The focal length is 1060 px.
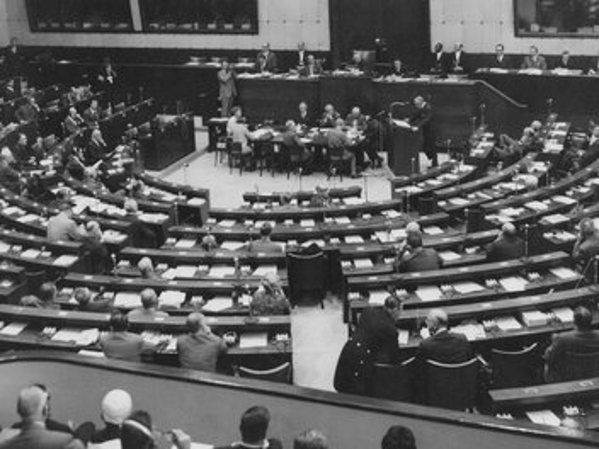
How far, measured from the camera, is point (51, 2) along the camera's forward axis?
29.0 meters

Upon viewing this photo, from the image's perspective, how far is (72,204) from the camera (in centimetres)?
1590

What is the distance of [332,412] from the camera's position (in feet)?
22.8

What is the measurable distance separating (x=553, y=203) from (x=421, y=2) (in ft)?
36.7

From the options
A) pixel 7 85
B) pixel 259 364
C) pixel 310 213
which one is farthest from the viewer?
pixel 7 85

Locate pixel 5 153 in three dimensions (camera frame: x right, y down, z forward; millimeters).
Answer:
(-5322, -1280, 18974)

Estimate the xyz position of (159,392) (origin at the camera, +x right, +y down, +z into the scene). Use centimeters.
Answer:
(-101, 120, 759)

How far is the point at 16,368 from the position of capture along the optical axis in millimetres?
8080

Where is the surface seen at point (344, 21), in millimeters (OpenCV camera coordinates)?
(1112, -5023, 25990)

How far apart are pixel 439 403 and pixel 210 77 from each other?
59.7 feet

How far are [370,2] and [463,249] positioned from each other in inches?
520

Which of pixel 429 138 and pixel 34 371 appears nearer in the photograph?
pixel 34 371

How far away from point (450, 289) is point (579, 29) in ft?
45.6

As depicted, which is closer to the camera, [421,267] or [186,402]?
[186,402]

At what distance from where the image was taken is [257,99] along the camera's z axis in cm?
2465

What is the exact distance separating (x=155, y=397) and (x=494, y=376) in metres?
3.90

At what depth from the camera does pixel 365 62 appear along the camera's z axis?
2454cm

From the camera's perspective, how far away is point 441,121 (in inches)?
897

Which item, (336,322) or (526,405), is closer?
(526,405)

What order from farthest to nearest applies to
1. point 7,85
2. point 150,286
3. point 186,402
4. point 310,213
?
1. point 7,85
2. point 310,213
3. point 150,286
4. point 186,402

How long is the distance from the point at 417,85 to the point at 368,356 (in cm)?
1373

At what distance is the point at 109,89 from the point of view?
27.6 metres

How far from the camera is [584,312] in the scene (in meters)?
9.53
